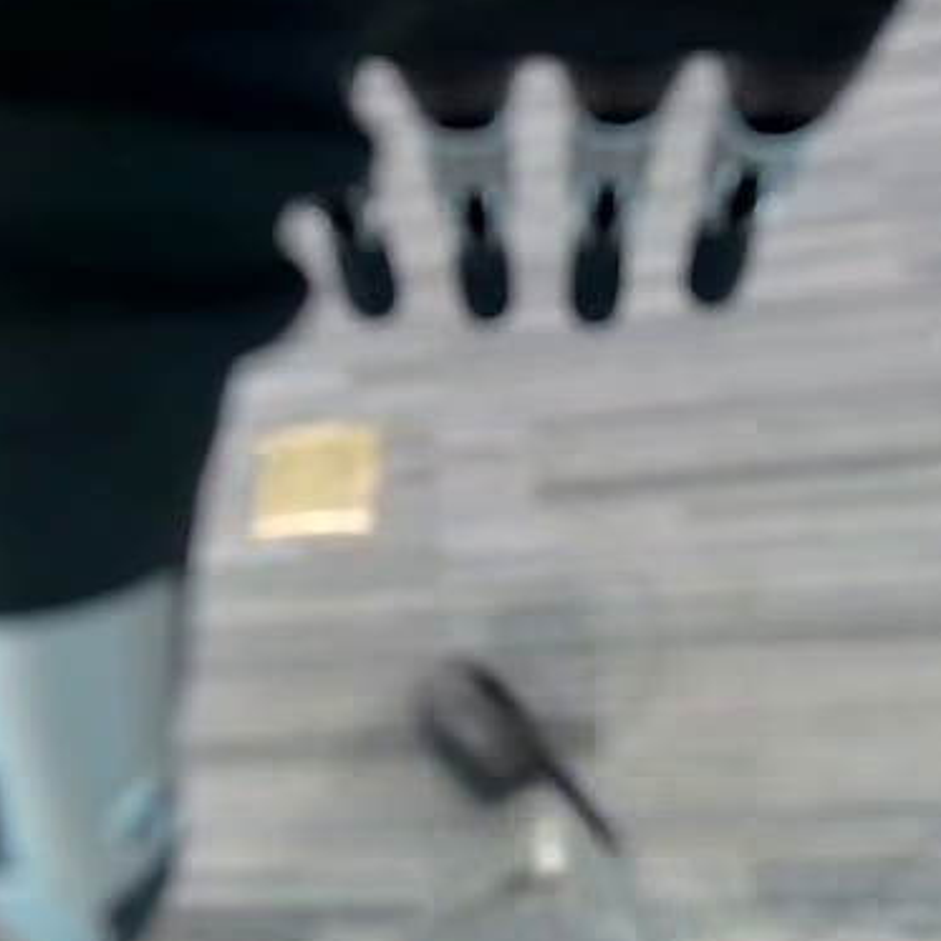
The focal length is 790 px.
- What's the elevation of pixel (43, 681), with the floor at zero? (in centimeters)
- approx. 40.0 centimeters
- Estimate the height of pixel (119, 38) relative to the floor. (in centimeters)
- approx. 50.8 centimeters
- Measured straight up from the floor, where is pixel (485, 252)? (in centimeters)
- approx. 43.0 centimeters
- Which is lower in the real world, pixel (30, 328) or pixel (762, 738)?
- pixel (762, 738)
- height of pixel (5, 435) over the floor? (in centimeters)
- approx. 46.9 centimeters
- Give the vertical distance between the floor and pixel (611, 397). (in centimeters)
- approx. 0.0 centimeters
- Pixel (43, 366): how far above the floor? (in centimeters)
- approx. 47.0 centimeters
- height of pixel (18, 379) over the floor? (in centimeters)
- approx. 47.0 centimeters
